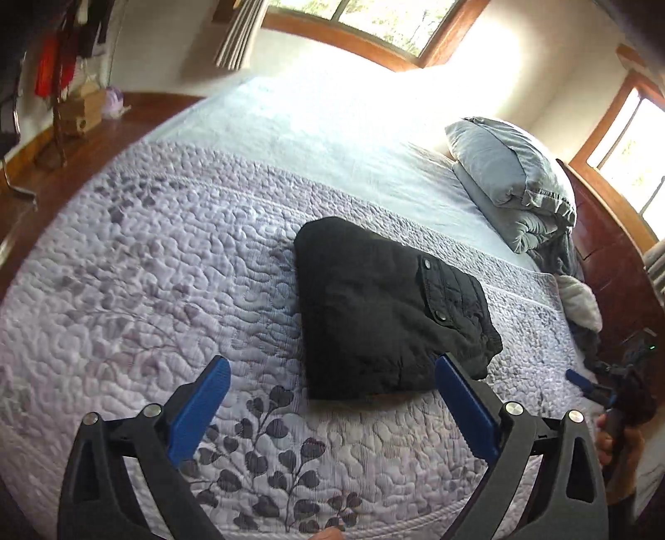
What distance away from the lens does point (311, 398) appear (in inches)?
9.74

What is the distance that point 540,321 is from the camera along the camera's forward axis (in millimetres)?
632

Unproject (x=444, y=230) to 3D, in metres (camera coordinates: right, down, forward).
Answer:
(0.337, -0.154, 0.701)

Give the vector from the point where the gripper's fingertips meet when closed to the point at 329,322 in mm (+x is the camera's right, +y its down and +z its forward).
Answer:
(-2, 7, 129)

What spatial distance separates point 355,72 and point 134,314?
193.3 cm

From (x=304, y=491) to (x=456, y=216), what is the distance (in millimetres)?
918

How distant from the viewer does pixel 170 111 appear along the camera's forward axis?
1402mm

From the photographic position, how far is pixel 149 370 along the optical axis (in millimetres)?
196

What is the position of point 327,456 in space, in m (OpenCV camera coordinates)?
(-0.005, 0.181, 0.220)

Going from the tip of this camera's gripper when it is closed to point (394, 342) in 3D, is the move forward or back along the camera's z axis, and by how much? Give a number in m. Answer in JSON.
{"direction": "forward", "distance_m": 0.134}

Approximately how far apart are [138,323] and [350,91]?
193.0 cm

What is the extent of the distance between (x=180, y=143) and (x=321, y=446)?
633 mm

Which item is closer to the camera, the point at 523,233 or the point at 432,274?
the point at 432,274

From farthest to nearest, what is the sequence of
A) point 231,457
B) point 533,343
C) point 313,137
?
1. point 313,137
2. point 533,343
3. point 231,457

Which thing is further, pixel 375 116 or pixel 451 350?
pixel 375 116

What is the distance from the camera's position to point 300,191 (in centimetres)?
51.6

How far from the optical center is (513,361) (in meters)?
0.447

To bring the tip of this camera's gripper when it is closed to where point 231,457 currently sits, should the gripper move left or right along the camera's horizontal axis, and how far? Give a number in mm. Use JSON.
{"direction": "left", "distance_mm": 94}

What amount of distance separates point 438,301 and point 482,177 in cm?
93.9

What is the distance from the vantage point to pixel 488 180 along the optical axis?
2.950 ft

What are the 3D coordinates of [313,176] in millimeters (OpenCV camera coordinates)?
(-45, -256, 581)

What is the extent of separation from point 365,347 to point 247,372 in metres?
0.126

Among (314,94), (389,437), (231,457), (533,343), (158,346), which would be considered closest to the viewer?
(231,457)

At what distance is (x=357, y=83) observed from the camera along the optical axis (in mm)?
1413

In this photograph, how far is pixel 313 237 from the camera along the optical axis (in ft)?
1.158

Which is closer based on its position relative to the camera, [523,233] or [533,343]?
[533,343]

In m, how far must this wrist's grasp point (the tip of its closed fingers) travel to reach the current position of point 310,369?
0.140
